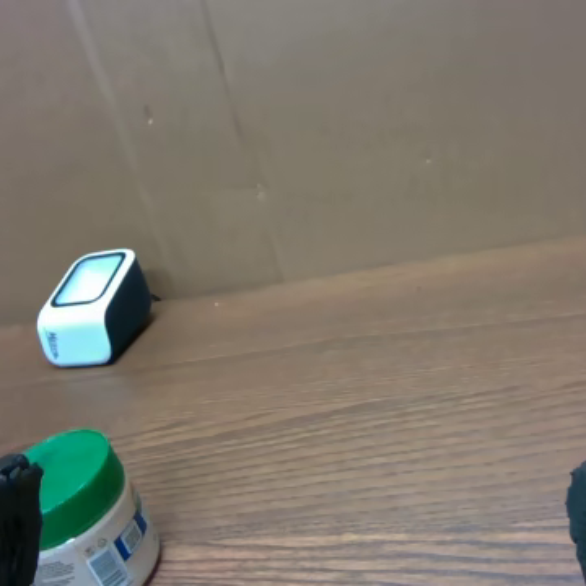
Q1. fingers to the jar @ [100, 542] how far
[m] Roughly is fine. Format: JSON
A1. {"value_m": 0.24}

